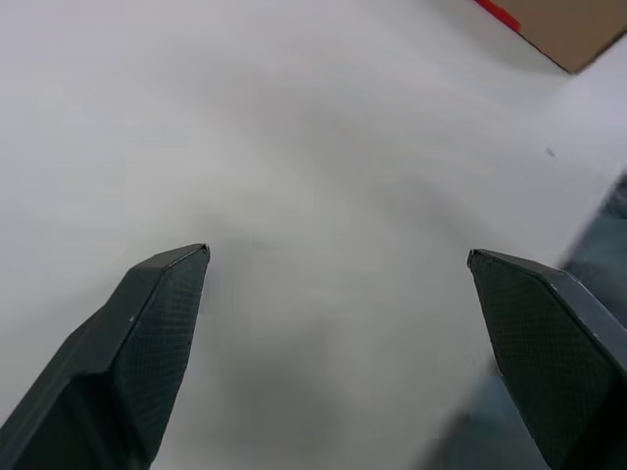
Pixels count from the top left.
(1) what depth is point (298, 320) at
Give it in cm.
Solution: 11.4 cm.
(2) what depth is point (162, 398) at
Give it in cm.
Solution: 7.0 cm.
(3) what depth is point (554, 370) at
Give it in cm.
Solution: 6.7 cm.
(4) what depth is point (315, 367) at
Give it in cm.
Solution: 10.8 cm.
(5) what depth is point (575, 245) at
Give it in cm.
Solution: 17.2 cm.
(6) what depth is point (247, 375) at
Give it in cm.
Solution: 9.7 cm.
